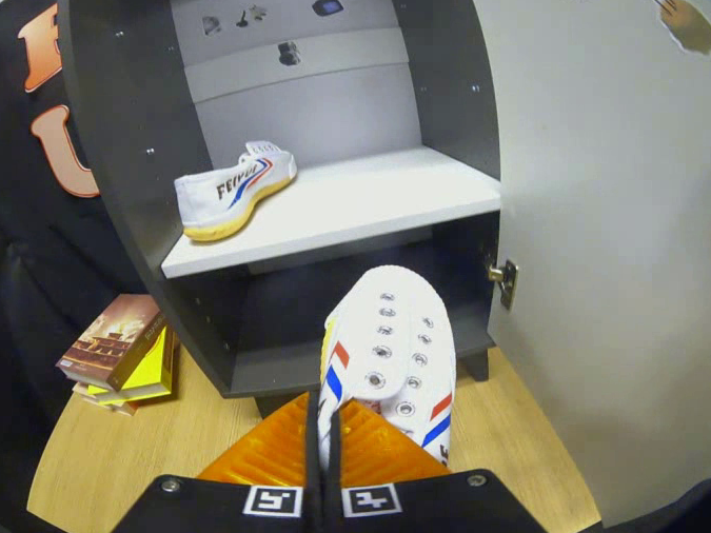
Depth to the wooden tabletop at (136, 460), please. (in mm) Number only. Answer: 373
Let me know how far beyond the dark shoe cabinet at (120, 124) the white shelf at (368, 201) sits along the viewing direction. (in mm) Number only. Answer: 106
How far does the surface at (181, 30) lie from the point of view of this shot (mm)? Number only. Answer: 363
